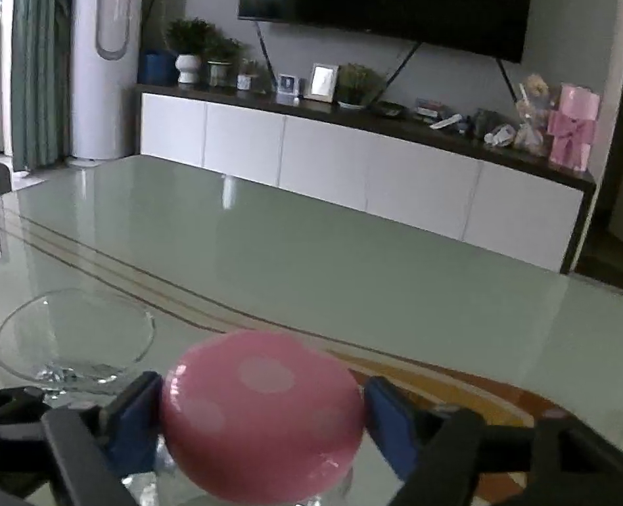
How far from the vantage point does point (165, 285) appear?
0.476m

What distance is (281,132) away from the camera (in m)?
1.881

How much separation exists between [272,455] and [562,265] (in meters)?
1.717

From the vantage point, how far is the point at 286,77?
215.8 cm

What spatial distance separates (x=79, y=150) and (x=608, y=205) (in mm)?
2985

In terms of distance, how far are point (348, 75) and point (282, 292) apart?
1.722m

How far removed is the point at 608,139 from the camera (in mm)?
1627

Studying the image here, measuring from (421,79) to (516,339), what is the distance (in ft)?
5.539

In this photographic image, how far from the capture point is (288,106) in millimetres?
1917

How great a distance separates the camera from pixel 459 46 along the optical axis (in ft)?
5.708

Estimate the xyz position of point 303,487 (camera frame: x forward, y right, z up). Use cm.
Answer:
(11.3, -0.1, -5.9)

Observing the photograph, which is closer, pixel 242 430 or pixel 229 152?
pixel 242 430

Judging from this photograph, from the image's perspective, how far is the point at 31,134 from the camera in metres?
2.214

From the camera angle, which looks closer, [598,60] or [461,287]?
[461,287]

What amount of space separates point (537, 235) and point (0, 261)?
1.583m

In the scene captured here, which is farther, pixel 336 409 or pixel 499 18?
pixel 499 18

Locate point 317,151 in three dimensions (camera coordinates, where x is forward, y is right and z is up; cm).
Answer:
(183.9, 2.4, 38.6)

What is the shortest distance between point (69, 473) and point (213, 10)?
2644 millimetres

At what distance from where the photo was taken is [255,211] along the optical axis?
27.94 inches

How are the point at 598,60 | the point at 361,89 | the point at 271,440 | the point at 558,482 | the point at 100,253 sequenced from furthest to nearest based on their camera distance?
the point at 361,89, the point at 598,60, the point at 100,253, the point at 271,440, the point at 558,482

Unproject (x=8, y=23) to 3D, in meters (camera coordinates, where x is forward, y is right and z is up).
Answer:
(1.967, -1.522, 1.224)

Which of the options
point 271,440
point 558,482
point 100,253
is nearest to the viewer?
point 558,482

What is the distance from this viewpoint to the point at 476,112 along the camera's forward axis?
185.3 cm
